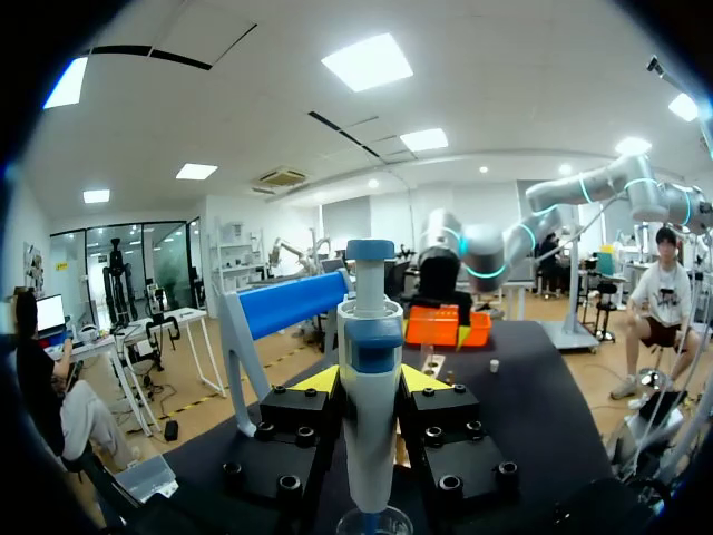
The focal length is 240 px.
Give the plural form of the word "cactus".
The plural of "cactus" is "cacti" or "cactuses".
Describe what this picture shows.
A black robotic gripper holds a white and blue pipette-like tool upright over a dark table in a bright lab, with a robot arm, an orange bin and seated people in the background.
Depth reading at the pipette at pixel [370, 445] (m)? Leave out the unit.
0.09
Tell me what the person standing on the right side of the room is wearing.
The person on the right is sitting, not standing, and wears a white T-shirt and dark shorts.
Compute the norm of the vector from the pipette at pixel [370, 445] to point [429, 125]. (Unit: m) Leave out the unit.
3.29
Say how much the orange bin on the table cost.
I can't tell its price from the photo.
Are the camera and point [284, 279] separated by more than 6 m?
no
